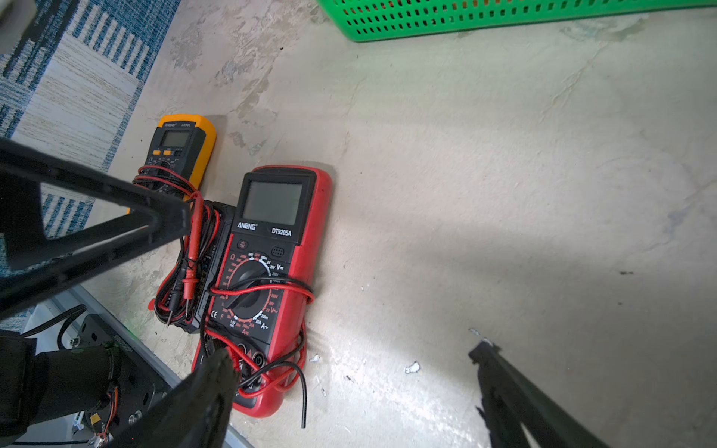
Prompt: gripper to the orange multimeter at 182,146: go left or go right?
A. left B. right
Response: A. left

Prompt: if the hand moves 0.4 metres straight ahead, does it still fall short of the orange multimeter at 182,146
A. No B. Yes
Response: A. No

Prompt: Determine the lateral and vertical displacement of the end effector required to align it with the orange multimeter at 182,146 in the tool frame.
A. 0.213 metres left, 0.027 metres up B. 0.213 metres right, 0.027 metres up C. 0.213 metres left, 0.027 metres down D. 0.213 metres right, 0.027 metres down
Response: A. 0.213 metres left, 0.027 metres up

